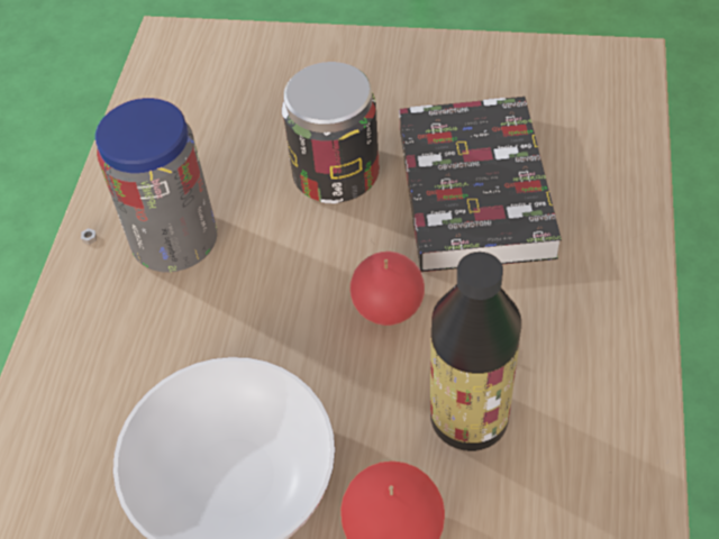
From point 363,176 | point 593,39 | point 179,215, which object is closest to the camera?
point 179,215

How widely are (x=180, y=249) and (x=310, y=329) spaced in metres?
0.14

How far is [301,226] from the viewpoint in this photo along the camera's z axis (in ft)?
3.14

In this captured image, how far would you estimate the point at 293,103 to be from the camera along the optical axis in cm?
89.8

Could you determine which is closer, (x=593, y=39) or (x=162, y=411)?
(x=162, y=411)

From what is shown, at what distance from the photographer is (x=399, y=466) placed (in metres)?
0.74

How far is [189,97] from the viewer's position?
1070 mm

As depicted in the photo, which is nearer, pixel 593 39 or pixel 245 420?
pixel 245 420

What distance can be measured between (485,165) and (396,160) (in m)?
0.10

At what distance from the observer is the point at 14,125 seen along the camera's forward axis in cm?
233.9

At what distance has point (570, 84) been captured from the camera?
105.0 centimetres

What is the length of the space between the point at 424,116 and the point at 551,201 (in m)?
0.16

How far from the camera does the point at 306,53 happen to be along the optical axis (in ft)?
3.61

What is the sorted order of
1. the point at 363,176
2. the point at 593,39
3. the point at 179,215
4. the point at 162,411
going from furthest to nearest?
the point at 593,39 → the point at 363,176 → the point at 179,215 → the point at 162,411

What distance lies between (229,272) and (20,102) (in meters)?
1.65

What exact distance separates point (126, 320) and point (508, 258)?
0.34 m

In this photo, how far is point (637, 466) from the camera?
798mm

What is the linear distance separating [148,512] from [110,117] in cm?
32.3

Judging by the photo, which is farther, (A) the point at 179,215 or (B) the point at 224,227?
(B) the point at 224,227

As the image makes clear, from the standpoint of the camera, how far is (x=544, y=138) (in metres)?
1.01

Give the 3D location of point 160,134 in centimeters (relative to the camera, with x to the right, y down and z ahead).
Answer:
(-16.2, -11.0, 83.0)

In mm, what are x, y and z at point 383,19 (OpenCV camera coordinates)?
(58, -605, 2488)

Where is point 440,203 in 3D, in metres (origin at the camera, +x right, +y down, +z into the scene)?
(0.073, -0.059, 0.928)
